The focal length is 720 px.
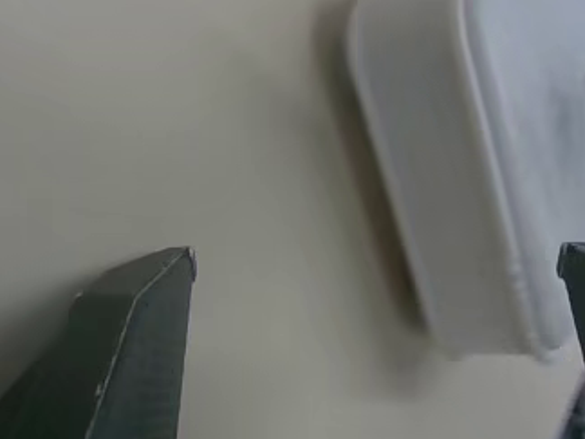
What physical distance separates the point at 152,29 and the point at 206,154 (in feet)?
0.067

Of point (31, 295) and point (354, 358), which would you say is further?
point (354, 358)

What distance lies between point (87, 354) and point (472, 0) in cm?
9.1

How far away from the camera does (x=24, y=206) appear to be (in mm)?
87

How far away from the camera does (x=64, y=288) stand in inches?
3.58

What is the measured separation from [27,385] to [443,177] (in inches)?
3.63

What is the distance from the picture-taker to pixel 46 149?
0.090 meters

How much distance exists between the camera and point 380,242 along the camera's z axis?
0.516 ft

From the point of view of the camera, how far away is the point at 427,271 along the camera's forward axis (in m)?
0.150

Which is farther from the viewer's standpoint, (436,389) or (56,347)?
(436,389)

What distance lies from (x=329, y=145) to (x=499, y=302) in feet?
0.154

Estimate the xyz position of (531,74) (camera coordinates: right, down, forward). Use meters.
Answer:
(0.050, -0.030, 0.148)

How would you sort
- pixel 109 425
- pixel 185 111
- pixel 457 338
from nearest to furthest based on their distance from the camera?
pixel 109 425 < pixel 185 111 < pixel 457 338

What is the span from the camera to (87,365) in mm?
68

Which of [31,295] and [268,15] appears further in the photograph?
[268,15]

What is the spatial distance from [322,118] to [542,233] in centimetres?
5.0

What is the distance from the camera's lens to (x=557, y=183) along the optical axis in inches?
6.25

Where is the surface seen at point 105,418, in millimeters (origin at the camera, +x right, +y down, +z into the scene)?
(-17, 18, 64)

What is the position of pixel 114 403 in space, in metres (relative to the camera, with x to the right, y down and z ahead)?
(-0.016, 0.017, 0.066)

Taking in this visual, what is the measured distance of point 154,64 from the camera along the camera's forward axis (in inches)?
4.13

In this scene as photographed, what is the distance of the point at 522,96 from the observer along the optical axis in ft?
0.461

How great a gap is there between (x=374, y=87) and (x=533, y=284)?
51 mm

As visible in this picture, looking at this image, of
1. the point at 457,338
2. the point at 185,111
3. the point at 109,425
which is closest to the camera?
the point at 109,425
